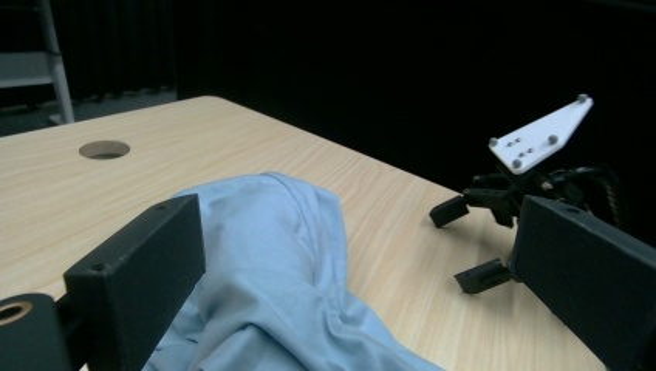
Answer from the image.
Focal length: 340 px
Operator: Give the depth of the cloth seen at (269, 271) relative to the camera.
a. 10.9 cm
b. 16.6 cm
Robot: b.
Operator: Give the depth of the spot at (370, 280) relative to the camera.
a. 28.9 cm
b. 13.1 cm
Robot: a.
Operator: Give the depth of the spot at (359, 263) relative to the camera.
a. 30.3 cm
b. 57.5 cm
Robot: a.
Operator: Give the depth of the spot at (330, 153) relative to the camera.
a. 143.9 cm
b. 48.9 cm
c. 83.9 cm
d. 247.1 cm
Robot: b.
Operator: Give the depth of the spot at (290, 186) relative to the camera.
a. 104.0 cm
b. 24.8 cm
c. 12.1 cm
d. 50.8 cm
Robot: b.
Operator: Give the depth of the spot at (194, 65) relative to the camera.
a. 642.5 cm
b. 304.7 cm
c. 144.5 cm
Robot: c.
